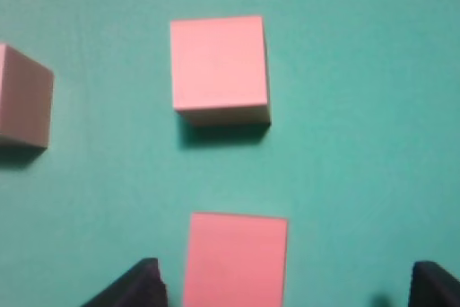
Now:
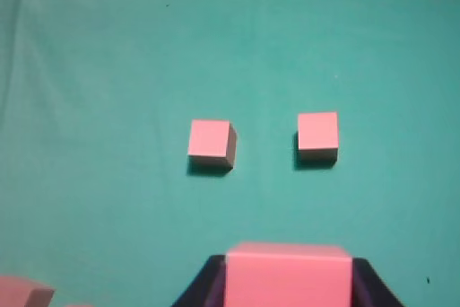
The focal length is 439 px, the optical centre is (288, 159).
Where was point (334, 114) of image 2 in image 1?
[257, 22]
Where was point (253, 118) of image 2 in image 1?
[88, 32]
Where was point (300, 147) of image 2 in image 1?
[177, 104]
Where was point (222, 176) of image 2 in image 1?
[26, 165]
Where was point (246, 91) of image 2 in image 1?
out of view
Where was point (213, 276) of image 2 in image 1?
on the gripper
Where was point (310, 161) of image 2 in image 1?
[214, 126]
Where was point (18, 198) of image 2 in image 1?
out of view
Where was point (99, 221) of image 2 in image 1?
out of view
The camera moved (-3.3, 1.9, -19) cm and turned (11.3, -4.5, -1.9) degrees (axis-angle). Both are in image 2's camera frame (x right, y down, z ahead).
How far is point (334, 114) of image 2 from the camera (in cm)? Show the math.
Same point in image 1: (257, 22)
Lens distortion: small
With the camera's turn undone = (257, 22) rotated by (-11.3, 4.5, 1.9) degrees = (295, 112)
Disparity in x = 295 − 334 = -39 px
Pixels from centre = 295 − 288 = 7 px
Depth = (focal length × move right − pixels from centre × move ahead) ÷ disparity = (439 × (-3.3) − 7 × (-19)) ÷ (-39) = (-1448.7 − (-133)) ÷ (-39) = -1315.7 ÷ (-39) = 33.7 cm
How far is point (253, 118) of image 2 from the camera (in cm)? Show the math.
Same point in image 1: (88, 32)
Lens distortion: small
With the camera's turn undone = (88, 32) rotated by (-11.3, 4.5, 1.9) degrees = (137, 119)
Disparity in x = 137 − 253 = -116 px
Pixels from centre = 137 − 288 = -151 px
Depth = (focal length × move right − pixels from centre × move ahead) ÷ disparity = (439 × (-3.3) − (-151) × (-19)) ÷ (-116) = (-1448.7 − 2869) ÷ (-116) = -4317.7 ÷ (-116) = 37.2 cm
